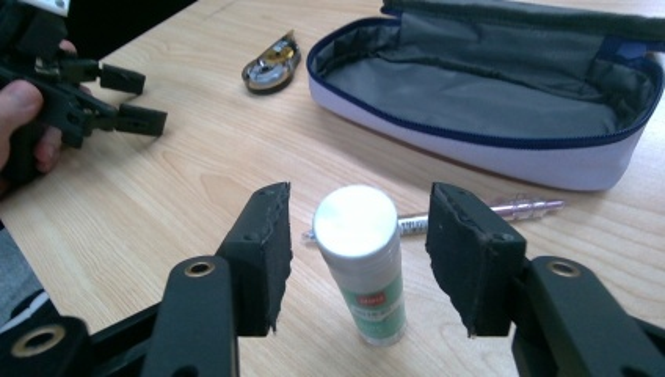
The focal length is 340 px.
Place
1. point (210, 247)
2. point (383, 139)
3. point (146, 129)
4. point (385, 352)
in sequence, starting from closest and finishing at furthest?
point (385, 352)
point (210, 247)
point (383, 139)
point (146, 129)

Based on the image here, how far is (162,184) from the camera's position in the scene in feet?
0.916

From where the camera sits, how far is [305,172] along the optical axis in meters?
0.253

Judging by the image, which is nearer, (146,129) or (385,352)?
(385,352)

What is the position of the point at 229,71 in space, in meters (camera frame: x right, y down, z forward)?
(-0.113, -0.130, 0.378)

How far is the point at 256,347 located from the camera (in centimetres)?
17.9

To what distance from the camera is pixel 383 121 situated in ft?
0.714

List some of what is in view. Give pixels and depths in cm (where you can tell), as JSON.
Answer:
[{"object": "upright glue stick", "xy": [361, 259], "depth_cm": 8.6}, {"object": "pen", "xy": [501, 211]}]

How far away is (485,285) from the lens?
0.071 m

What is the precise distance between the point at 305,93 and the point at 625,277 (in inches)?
10.36

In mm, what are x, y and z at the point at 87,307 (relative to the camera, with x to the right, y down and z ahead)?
(-157, 76, 217)

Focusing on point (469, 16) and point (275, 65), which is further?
point (275, 65)

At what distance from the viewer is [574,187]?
7.32 inches

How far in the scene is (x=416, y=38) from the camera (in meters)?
0.302

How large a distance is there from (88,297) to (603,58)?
14.64 inches

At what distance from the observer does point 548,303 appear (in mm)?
59

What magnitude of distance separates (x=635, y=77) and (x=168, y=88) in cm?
41.2

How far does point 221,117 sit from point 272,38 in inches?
5.69
